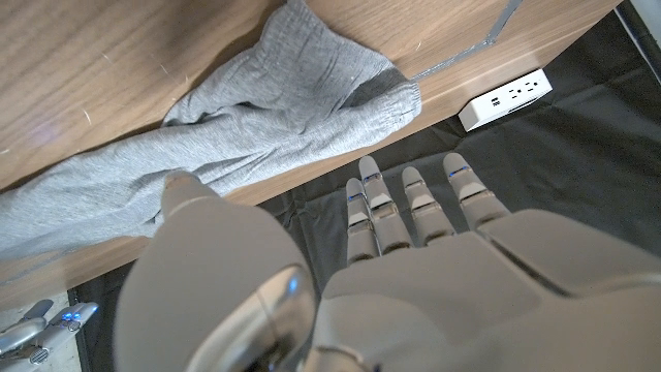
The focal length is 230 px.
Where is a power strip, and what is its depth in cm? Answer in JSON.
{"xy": [510, 97], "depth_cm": 45.8}
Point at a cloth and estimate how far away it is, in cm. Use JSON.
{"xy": [308, 97], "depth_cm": 15.8}
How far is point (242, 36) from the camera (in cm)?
15.0
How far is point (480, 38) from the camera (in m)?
0.266
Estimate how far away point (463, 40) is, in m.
0.256
